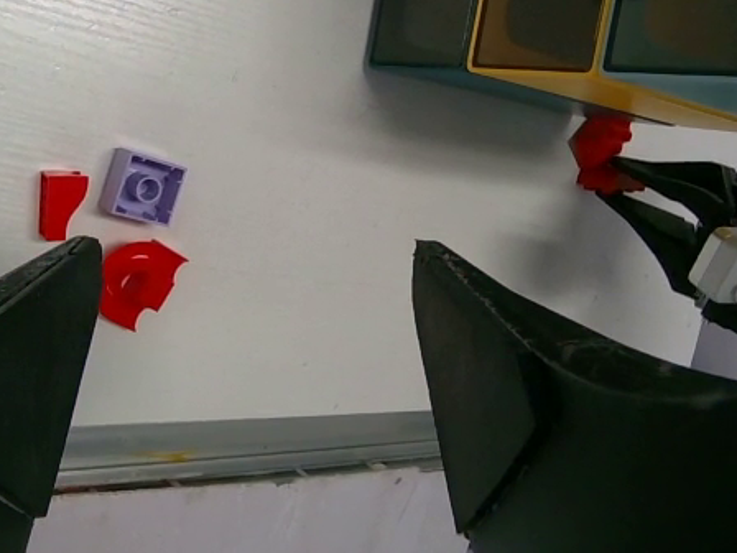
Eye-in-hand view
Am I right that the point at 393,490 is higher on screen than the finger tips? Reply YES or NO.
NO
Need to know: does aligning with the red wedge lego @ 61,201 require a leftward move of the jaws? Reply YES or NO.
YES
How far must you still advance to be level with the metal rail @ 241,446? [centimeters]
4.6 cm
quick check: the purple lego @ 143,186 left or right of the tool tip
left
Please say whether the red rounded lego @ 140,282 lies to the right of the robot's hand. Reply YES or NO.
NO
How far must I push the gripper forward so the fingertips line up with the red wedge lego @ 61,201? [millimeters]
104 mm
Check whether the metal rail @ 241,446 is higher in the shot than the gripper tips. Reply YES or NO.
NO
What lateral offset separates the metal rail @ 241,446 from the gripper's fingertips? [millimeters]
left by 18 mm
